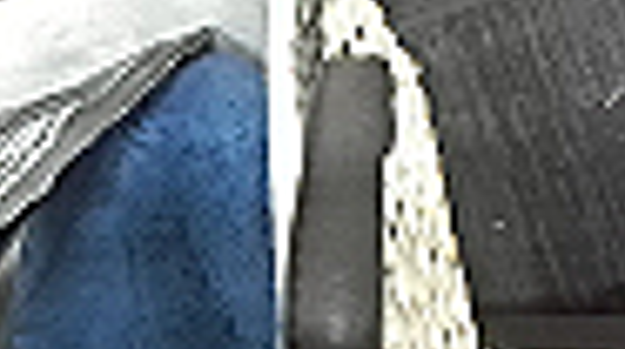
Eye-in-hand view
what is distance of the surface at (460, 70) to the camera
~0.762 m

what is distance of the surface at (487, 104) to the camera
~0.749 m

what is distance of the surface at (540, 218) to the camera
~0.725 m

